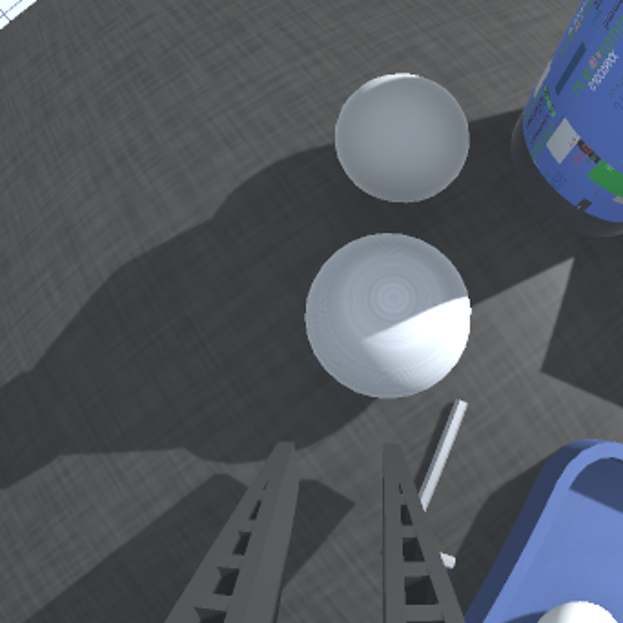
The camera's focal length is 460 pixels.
(1) Which way should the end effector shift to line up with the ball located at (401, 137), left or right?
Solution: The answer is right.
(2) The ball located at (388, 316): lateral and vertical shift needed to align the TCP (millimetres)?
Solution: Go 13 millimetres to the right and 46 millimetres up.
(3) Is the hex key located at (441, 461) left or right of the robot hand?
Solution: That's right.
(4) Figure out whether the spot at (525, 39) lies left or right of the hand.
Solution: Pretty sure it's right.
(5) Teleop check — nudging the hand 14 millimetres forward, would it still be short of the ball located at (401, 137)? Answer yes or no.
Solution: yes
